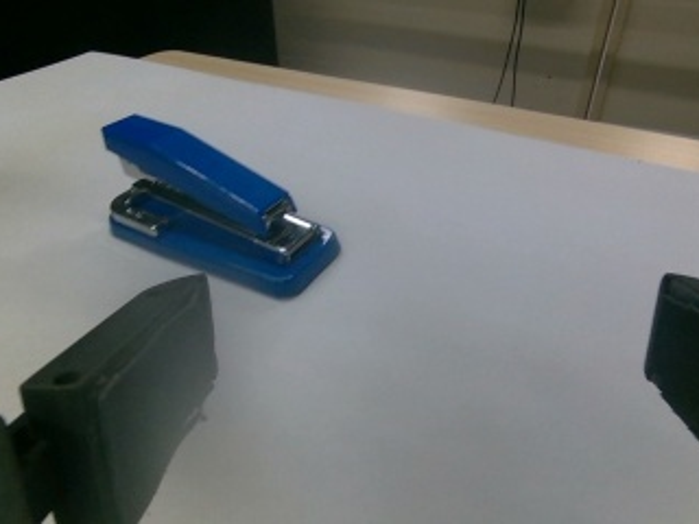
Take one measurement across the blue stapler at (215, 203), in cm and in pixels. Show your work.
Physical size: about 5.6 cm
Edges: (192, 263), (232, 159)
Size in pixels = sqrt((232 - 192)^2 + (263 - 159)^2) = 111 px
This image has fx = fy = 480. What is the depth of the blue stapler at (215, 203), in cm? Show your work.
Depth = focal length * physical size / size in pixels = 480 * 5.6 / 111 = 24.2 cm
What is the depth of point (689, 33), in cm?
115.9
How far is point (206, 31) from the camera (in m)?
1.072
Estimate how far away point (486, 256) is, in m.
0.246
